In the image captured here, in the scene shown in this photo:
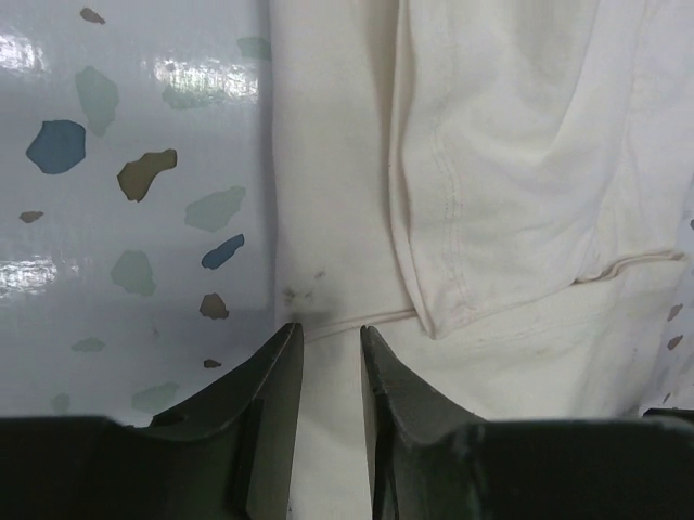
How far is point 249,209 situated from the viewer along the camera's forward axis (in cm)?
14.1

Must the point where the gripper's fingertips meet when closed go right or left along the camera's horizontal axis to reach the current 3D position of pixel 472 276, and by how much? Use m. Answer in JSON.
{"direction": "right", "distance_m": 0.058}

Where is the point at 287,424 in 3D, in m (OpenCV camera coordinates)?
(-0.018, 0.043, 0.113)

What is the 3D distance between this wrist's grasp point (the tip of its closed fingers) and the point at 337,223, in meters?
0.038

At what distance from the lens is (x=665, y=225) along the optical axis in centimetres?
24.0

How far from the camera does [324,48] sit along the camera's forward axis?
0.419 ft

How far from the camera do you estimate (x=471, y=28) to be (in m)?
0.138

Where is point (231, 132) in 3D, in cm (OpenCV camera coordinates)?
(-3.8, -4.1, 13.2)

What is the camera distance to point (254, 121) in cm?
13.4

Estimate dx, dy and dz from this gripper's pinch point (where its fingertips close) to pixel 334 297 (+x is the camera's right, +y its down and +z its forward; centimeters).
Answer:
(0.1, -1.2, 1.0)

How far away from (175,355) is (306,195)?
71 mm

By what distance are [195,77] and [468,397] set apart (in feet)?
0.585

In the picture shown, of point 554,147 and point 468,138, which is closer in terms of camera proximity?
point 468,138

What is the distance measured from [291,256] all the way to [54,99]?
0.079m

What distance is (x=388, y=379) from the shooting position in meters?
0.094

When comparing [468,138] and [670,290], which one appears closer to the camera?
[468,138]

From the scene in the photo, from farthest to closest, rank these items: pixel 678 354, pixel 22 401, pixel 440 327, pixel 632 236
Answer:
1. pixel 678 354
2. pixel 632 236
3. pixel 440 327
4. pixel 22 401

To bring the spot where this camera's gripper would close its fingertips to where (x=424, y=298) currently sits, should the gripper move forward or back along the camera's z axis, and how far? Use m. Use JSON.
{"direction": "forward", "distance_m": 0.022}

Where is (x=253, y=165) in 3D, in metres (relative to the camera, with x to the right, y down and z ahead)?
(-0.033, -0.032, 0.138)

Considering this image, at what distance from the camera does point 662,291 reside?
25.1cm

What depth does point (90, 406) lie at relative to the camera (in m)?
0.136

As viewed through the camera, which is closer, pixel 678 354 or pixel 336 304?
pixel 336 304

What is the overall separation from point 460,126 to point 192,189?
9.5 cm

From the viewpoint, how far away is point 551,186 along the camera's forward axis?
0.175 metres

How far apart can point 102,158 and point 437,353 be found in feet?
0.473

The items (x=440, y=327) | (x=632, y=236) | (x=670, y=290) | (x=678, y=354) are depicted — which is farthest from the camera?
(x=678, y=354)

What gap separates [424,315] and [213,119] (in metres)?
0.107
